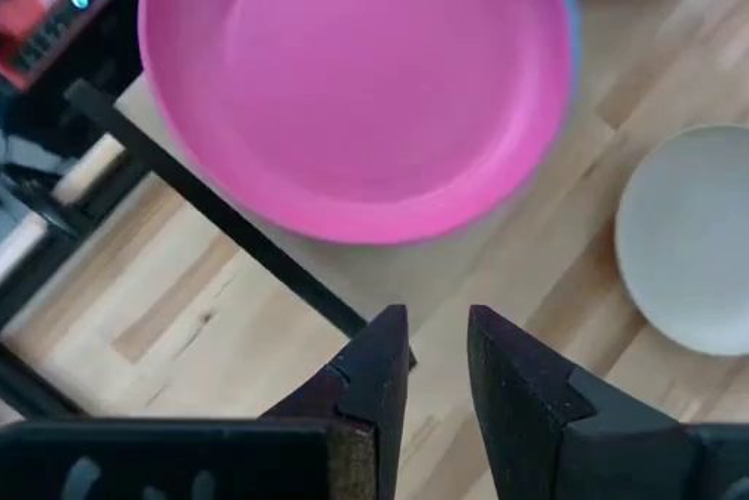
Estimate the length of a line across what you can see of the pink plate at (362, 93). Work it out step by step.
Actual size ≈ 18.0 cm
Edges: (161, 109), (565, 109)
Size in pixels = 565 − 161 = 404 px
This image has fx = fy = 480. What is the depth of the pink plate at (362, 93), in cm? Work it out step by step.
Distance from the camera = focal length × actual size / size in pixels = 480 × 18.0 / 404 = 21.4 cm
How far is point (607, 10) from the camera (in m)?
0.43
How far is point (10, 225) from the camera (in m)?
1.12
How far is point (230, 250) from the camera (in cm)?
38.9
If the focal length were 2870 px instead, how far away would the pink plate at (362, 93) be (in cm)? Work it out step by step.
Distance from the camera = focal length × actual size / size in pixels = 2870 × 18.0 / 404 = 127.9 cm
